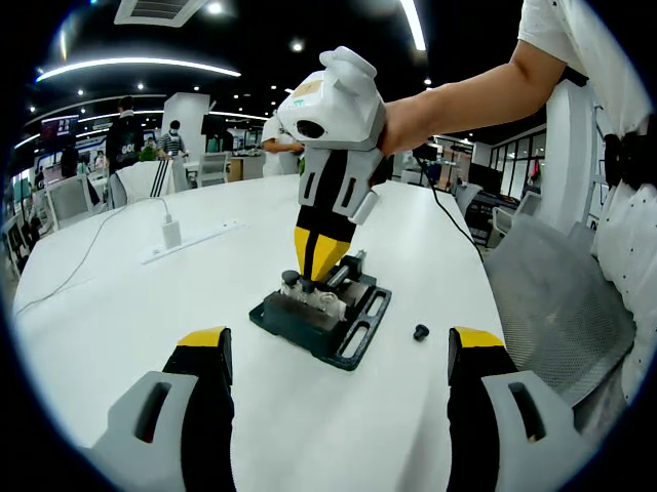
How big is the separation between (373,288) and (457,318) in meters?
0.135

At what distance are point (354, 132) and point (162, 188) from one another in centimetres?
107.3

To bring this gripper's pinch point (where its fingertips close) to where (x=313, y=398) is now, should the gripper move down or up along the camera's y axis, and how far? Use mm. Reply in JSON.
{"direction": "down", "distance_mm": 80}

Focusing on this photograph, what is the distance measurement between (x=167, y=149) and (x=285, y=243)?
4.037 meters

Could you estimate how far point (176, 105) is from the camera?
3.688 m

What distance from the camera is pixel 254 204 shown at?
2.323 ft

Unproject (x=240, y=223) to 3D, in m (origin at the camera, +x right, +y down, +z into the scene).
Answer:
(-0.247, -0.039, 0.521)

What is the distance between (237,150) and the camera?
557.3cm

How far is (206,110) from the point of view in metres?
4.468

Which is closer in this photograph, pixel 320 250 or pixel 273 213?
pixel 320 250

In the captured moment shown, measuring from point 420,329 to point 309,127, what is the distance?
0.238 metres

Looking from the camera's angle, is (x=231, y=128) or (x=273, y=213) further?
(x=231, y=128)

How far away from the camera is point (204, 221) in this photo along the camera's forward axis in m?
0.510

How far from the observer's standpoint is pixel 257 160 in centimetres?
521.7

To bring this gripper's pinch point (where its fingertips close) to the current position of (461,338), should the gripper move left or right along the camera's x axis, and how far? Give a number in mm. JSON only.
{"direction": "right", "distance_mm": 58}

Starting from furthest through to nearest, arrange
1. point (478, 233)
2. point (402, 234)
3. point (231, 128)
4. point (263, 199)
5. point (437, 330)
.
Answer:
point (231, 128) > point (478, 233) > point (263, 199) > point (402, 234) > point (437, 330)

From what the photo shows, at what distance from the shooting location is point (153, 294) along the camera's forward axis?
22.3cm

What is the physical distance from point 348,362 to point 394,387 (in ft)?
0.174

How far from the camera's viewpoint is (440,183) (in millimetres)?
4337

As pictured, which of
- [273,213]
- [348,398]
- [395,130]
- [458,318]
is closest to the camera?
[348,398]

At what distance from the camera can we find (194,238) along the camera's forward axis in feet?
1.339

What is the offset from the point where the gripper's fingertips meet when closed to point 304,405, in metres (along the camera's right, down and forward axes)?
(-0.031, 0.083, 0.027)

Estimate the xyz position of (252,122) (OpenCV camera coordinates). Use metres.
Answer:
(-2.617, -3.619, 5.677)

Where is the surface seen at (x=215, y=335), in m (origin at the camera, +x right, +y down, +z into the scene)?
(-0.059, 0.047, 0.086)

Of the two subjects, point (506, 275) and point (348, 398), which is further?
point (506, 275)

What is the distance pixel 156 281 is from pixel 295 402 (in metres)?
0.280

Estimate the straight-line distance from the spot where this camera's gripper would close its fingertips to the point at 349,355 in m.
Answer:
0.105
